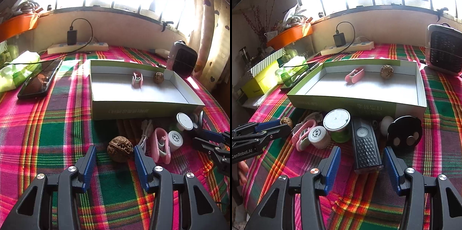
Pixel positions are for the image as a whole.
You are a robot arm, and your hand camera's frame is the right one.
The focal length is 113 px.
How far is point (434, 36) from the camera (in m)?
0.170
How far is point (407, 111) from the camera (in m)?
0.129
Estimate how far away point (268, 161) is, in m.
0.140
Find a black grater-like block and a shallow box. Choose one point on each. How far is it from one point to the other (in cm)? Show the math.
Black grater-like block: pixel (365, 148), depth ≈ 11.2 cm
Shallow box: pixel (343, 104), depth ≈ 15.6 cm
Difference across the image ≈ 5.8 cm
Depth difference = 15.6 - 11.2 = 4.4 cm
Straight-line distance = sqrt(difference across the image^2 + depth difference^2) = sqrt(5.8^2 + 4.4^2) = 7.3 cm
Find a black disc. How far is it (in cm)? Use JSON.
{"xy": [405, 132], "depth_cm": 11.8}
